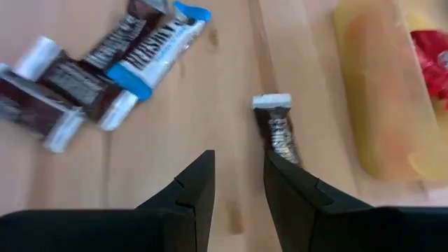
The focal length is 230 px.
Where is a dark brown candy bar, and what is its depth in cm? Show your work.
Location: (35, 108)
Opposite edges: (22, 125), (44, 87)
Size in the image = sqrt((44 - 22)^2 + (125 - 87)^2) = 44 px
Actual size: about 2.8 cm
Distance from the camera = focal length * actual size / size in the image = 230 * 2.8 / 44 = 14.6 cm
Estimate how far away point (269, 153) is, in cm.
10.3
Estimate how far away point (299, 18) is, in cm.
21.5
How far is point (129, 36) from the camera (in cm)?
17.2
